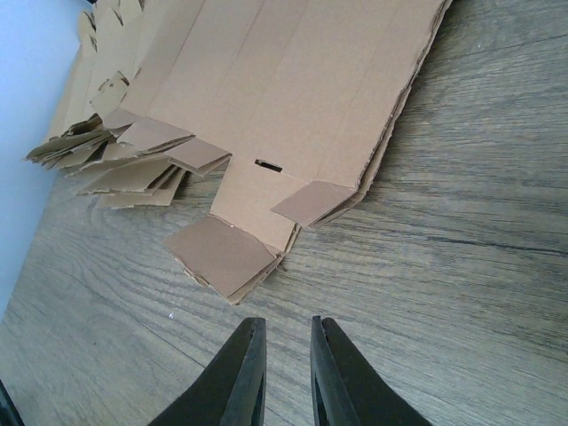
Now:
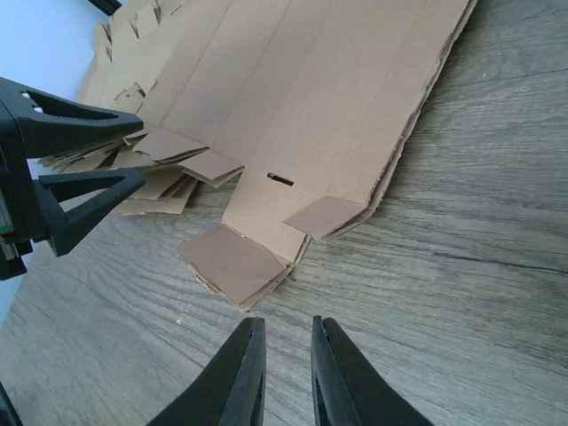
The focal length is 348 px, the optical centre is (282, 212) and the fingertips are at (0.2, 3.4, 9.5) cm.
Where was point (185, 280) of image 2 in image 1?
[176, 274]
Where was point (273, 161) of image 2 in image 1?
[261, 147]
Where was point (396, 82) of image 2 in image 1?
[386, 58]
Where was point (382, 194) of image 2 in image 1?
[373, 177]
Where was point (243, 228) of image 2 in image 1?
[232, 218]
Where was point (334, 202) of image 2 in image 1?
[323, 188]
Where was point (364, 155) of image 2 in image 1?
[353, 136]
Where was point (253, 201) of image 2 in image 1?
[241, 190]
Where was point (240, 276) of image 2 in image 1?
[229, 268]
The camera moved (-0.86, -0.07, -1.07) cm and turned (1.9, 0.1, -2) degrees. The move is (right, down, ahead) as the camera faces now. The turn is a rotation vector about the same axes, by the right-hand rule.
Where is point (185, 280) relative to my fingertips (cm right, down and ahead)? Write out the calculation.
Same point in image 1: (176, 274)
Lens distortion: small
With the camera's turn undone = (176, 274) rotated by (-1.9, -0.1, 2) degrees = (172, 282)
Shift in x = 172 − 185 = -13 px
Pixels from centre = 172 − 282 = -110 px
Depth = (focal length × move right − pixels from centre × move ahead) ÷ shift = (348 × (-0.86) − (-110) × (-1.07)) ÷ (-13) = (-299.28 − 117.7) ÷ (-13) = -416.98 ÷ (-13) = 32.1 cm
Right of the camera = (x − centre x) × depth ÷ focal length = (185 − 282) × 32.1 ÷ 348 = -8.9 cm
Down from the camera = (y − centre y) × depth ÷ focal length = (280 − 212) × 32.1 ÷ 348 = 6.3 cm
Offset = (right, down, depth) − fingertips = (-8.9, 6.3, 32.1) − (0.2, 3.4, 9.5) = (-9.1, 2.9, 22.6) cm
Between the fingers? no
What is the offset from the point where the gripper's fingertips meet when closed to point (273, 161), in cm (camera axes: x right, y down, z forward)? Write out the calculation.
Same point in image 1: (261, 147)
Lens distortion: small, but the point shifts too little to triangulate reliably
Estimated depth ≈ 29.2 cm
Right of the camera = (x − centre x) × depth ÷ focal length = (273 − 282) × 29.2 ÷ 348 = -0.8 cm
Down from the camera = (y − centre y) × depth ÷ focal length = (161 − 212) × 29.2 ÷ 348 = -4.3 cm
Offset = (right, down, depth) − fingertips = (-0.8, -4.3, 29.2) − (0.2, 3.4, 9.5) = (-1.0, -7.7, 19.7) cm
Between the fingers? no
